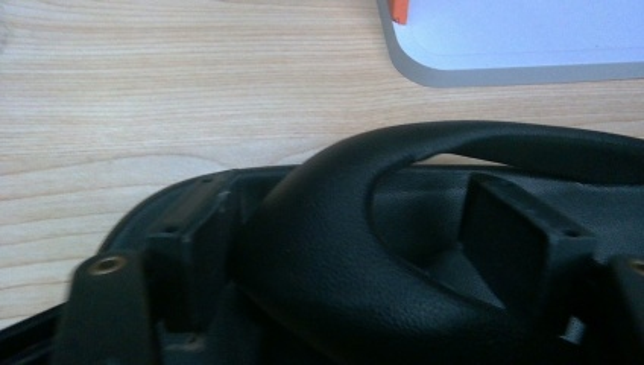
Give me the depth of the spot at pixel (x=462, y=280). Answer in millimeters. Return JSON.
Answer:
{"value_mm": 107}
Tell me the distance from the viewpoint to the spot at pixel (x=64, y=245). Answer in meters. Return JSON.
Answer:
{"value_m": 0.123}
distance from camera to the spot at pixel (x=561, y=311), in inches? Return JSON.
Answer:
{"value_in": 2.7}
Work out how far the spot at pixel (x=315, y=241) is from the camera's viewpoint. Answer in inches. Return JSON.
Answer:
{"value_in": 2.7}
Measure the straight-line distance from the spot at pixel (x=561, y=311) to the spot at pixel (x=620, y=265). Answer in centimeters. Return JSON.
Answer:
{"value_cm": 1.4}
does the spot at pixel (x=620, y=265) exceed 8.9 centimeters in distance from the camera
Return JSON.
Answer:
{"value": false}
